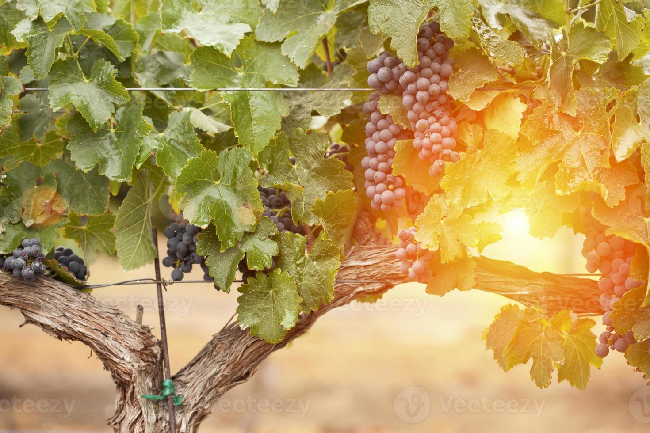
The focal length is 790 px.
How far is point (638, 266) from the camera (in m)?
0.689
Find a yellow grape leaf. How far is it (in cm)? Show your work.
Pixel: (568, 142)
Endpoints: (529, 184), (607, 97)
Size in the image = sqrt((607 - 529)^2 + (184 - 97)^2) = 117 px
True size: about 10.3 cm
Distance from the camera = focal length * true size / size in the image = 790 * 10.3 / 117 = 69.5 cm
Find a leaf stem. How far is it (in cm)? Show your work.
Pixel: (327, 57)
Endpoints: (325, 36), (330, 75)
Size in the image = sqrt((330 - 325)^2 + (75 - 36)^2) = 39 px
True size: about 4.3 cm
Distance from the camera = focal length * true size / size in the image = 790 * 4.3 / 39 = 87.1 cm
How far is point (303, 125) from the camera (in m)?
0.807
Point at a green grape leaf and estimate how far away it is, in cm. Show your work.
Pixel: (249, 74)
Endpoints: (212, 48), (273, 134)
Size in the image = sqrt((273 - 212)^2 + (134 - 48)^2) = 105 px
True size: about 10.5 cm
Distance from the camera = focal length * true size / size in the image = 790 * 10.5 / 105 = 79.0 cm
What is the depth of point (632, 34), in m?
0.692
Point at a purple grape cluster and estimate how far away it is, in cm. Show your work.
Pixel: (431, 99)
Endpoints: (427, 24), (434, 174)
Size in the image = sqrt((434 - 427)^2 + (174 - 24)^2) = 150 px
True size: about 13.8 cm
Distance from the camera = focal length * true size / size in the image = 790 * 13.8 / 150 = 72.7 cm
